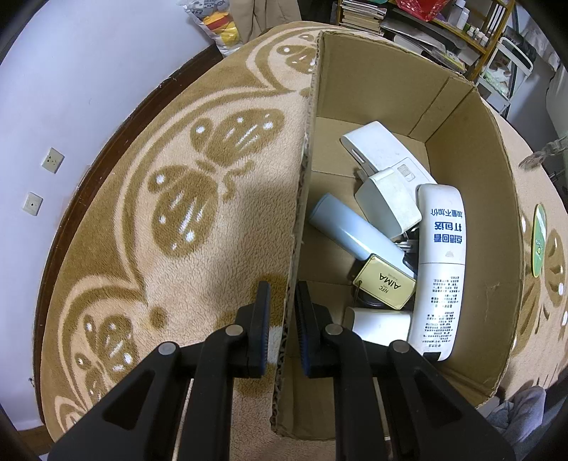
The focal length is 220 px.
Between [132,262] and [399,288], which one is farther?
[132,262]

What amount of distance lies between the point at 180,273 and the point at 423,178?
0.246 m

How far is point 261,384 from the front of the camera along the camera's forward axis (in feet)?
0.525

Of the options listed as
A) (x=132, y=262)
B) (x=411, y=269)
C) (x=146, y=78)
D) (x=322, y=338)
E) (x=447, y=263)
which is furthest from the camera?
(x=146, y=78)

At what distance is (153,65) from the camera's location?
2.137 feet

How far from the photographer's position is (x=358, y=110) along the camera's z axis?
18.8cm

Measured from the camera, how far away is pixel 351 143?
0.609 feet

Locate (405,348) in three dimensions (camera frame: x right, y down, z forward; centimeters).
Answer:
(4.5, 4.2, 6.2)

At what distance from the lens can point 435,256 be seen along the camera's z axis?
132mm

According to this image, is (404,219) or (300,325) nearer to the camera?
(300,325)

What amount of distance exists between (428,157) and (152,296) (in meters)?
0.334

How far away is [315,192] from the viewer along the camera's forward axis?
193mm

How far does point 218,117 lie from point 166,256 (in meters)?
0.175

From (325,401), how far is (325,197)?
178 mm

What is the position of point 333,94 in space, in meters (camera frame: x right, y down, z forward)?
(0.049, -0.130, 0.173)

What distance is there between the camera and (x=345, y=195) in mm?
190

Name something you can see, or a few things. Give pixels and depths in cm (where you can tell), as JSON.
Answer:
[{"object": "white charger", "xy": [387, 201], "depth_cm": 14.5}, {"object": "pale blue cylinder", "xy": [351, 230], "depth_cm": 16.0}, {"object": "white remote", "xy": [441, 269], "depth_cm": 12.8}, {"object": "gold AIMA tag", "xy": [384, 285], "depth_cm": 15.5}, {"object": "open cardboard box", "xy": [308, 117]}]

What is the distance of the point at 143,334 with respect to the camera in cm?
18.0
